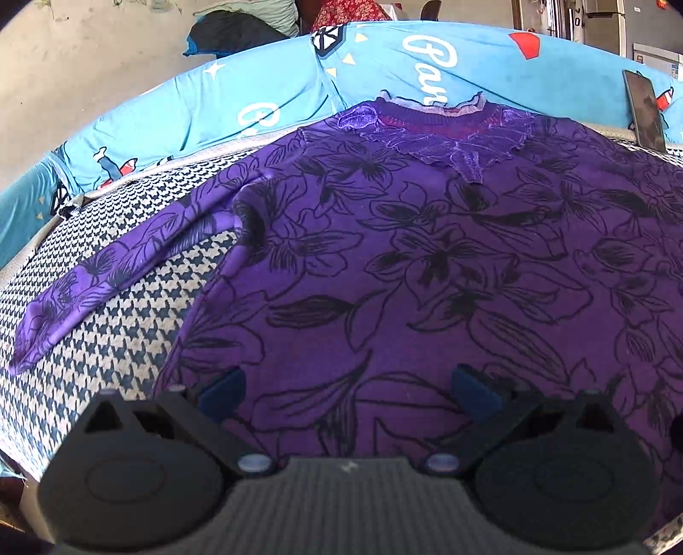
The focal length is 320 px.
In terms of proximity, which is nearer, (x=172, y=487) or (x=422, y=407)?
(x=172, y=487)

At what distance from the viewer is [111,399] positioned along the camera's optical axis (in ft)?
0.233

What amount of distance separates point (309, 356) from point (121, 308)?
209 millimetres

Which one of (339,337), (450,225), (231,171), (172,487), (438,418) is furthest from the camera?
(231,171)

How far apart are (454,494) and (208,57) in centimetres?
198.1

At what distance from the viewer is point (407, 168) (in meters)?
0.305

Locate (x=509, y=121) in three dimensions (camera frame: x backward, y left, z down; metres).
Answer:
(-0.375, -0.237, -0.256)

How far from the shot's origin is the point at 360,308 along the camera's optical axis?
19.3 cm

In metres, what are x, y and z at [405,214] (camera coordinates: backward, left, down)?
(-0.258, -0.047, -0.067)

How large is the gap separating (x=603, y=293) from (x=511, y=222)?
0.095 meters

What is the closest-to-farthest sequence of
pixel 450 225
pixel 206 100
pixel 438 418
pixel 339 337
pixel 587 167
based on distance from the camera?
pixel 438 418
pixel 339 337
pixel 450 225
pixel 587 167
pixel 206 100

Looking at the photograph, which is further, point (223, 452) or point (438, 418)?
point (438, 418)

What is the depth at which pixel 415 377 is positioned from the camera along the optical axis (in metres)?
0.152

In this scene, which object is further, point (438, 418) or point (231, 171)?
point (231, 171)

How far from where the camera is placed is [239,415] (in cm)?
14.8

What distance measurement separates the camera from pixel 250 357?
0.174m

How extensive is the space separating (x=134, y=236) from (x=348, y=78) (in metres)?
0.381

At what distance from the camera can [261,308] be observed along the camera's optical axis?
0.670 ft

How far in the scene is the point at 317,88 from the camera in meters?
0.425

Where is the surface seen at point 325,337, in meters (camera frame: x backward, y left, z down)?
(-0.179, 0.013, 0.024)

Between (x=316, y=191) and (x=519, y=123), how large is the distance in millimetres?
327

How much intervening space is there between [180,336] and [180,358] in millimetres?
20

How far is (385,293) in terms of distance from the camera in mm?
199
